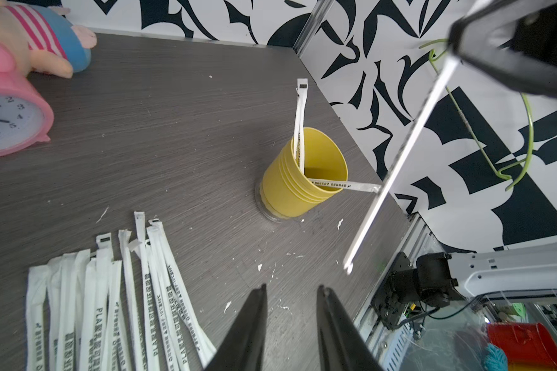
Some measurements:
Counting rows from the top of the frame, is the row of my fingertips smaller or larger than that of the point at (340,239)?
The row number is larger for the fingertips.
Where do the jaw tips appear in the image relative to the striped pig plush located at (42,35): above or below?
In the image, the jaw tips are below the striped pig plush located at (42,35).
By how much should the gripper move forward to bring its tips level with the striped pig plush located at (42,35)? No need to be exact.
Around 11 in to go.
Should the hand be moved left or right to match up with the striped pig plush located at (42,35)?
Looks like left.
